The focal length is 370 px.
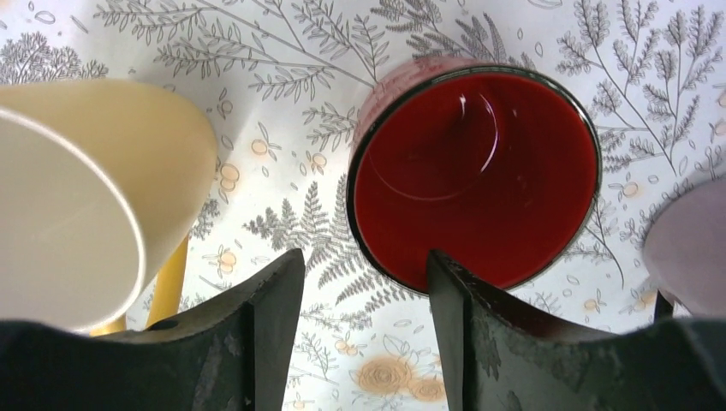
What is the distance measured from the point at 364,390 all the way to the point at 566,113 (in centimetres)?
25.9

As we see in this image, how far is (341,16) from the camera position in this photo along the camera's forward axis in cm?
17.7

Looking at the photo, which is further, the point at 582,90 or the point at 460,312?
the point at 582,90

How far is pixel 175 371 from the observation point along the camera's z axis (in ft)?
0.174

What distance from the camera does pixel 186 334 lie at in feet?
0.213

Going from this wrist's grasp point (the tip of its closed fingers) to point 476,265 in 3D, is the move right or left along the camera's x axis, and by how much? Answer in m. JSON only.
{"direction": "right", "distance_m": 0.048}

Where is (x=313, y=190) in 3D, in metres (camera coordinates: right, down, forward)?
(-0.031, -0.011, 0.218)

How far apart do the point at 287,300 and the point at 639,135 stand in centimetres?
21.3

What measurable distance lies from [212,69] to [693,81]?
253 mm

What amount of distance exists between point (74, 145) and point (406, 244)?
0.410ft

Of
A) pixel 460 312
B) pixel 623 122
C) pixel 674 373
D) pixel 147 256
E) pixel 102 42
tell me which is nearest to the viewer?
pixel 674 373

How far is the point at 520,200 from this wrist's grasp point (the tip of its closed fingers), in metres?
0.077

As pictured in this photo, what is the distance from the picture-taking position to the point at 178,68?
18.6cm

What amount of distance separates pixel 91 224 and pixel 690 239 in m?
0.311

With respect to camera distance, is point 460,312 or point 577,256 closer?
point 460,312

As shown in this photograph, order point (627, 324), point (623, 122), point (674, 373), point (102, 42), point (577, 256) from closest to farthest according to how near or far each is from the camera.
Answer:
point (674, 373) → point (102, 42) → point (623, 122) → point (577, 256) → point (627, 324)

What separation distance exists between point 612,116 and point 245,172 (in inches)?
8.18

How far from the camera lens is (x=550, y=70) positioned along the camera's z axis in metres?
0.191

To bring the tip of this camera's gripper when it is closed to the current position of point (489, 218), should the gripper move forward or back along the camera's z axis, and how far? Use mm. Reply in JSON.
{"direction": "forward", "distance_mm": 32}

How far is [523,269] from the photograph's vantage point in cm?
14.8

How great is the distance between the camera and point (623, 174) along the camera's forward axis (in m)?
0.218

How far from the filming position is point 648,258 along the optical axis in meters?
0.239

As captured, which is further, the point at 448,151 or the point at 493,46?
the point at 448,151

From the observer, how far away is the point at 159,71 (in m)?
0.186

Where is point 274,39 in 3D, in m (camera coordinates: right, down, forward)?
(-0.045, -0.084, 0.181)

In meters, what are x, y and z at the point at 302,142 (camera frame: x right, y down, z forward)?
(-0.035, -0.037, 0.205)

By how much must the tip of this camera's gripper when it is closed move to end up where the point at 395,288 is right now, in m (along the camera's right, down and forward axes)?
(0.020, 0.036, 0.103)
